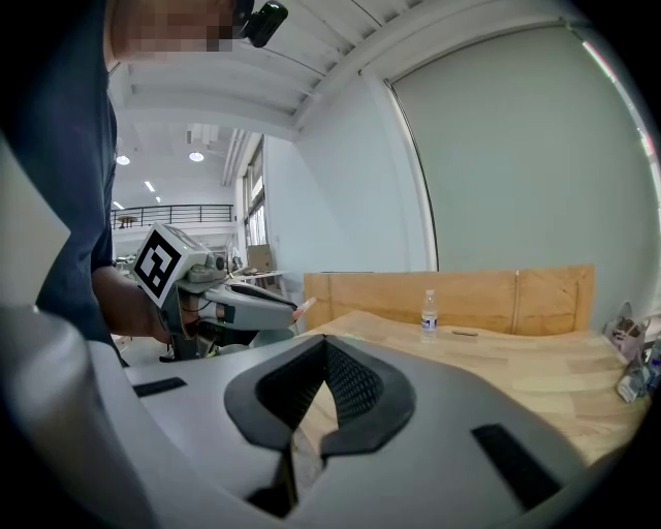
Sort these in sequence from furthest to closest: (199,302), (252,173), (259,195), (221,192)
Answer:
(221,192), (252,173), (259,195), (199,302)

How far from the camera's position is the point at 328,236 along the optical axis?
4.855 feet

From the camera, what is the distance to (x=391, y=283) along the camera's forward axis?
0.932 metres

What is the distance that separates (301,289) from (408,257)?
1423 mm

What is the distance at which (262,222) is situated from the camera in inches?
160.59

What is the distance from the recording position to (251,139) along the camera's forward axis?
4.119m

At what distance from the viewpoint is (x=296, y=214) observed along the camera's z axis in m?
1.924

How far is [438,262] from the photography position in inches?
35.70

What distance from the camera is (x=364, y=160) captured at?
42.36 inches

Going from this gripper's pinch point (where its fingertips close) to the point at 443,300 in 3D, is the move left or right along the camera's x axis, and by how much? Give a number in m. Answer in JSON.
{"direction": "right", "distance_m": 0.597}

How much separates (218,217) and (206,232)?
857 mm

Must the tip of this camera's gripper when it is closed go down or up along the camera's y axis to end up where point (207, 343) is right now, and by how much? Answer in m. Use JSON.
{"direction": "down", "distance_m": 0.048}

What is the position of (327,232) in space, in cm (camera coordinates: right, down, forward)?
(-2.4, -26.4, 148.4)

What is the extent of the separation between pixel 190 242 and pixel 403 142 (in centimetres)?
118.8

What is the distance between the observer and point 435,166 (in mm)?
834

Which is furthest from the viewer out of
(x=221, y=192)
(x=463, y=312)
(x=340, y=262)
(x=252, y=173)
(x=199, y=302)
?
(x=221, y=192)

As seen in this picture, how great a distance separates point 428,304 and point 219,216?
7.735 metres

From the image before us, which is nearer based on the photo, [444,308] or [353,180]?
[444,308]

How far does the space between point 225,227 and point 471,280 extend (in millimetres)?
7730

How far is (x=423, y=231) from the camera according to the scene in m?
0.821

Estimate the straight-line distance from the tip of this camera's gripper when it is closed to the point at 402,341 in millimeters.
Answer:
696

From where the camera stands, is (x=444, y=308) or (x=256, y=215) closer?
(x=444, y=308)

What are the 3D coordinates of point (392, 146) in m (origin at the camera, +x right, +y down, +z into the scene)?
(0.415, -0.759, 0.862)

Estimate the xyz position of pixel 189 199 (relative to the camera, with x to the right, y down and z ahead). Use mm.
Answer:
(-5944, -2553, 5013)

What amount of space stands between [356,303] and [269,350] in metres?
1.137

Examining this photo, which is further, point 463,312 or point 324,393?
point 463,312

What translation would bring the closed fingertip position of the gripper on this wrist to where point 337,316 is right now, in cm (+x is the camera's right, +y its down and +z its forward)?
(6.7, 44.3, 122.2)
